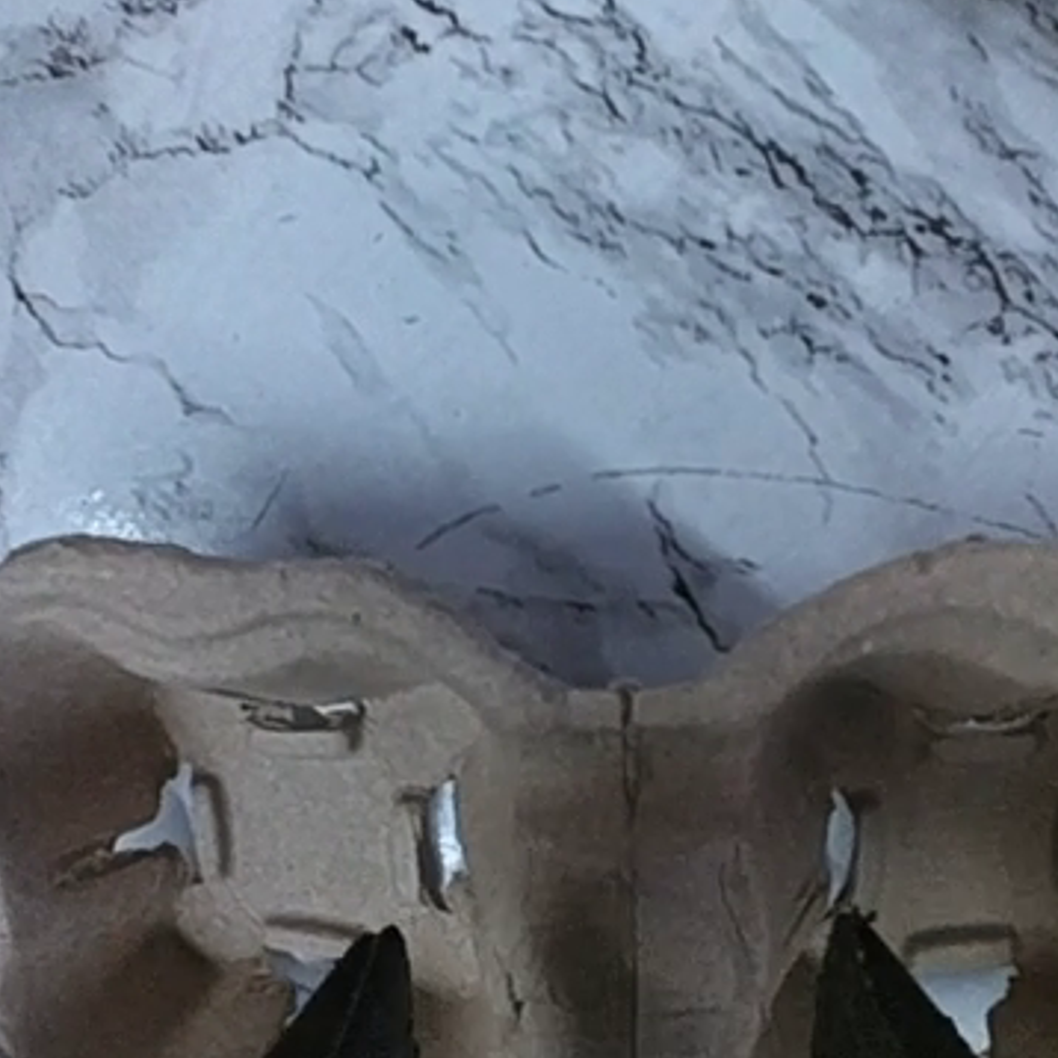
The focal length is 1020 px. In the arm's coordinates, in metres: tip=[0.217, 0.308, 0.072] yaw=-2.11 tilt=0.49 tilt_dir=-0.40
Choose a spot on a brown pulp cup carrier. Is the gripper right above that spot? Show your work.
Brown pulp cup carrier: pixel (616, 953)
Where the gripper would land: (614, 975)
Error right in the image ≈ 0.001 m
Error up in the image ≈ 0.003 m
Image right, in the arm's axes = (cos(yaw), sin(yaw)) = (cos(-2.11), sin(-2.11)) = (-0.513, -0.858)
Image up, in the arm's axes = (-sin(yaw), cos(yaw)) = (0.858, -0.513)
Move = error right · image right + error up · image up = 0.001 · (-0.513, -0.858) + 0.003 · (0.858, -0.513) = (0.002, -0.002) m
Goal = tip + move = (0.217, 0.308) + (0.002, -0.002) = (0.219, 0.306) m
Length of the move = √(0.002² + (-0.002)²) = 0.003 m
Lined up (within 0.02 m)? 0.003 < 0.02, so yes
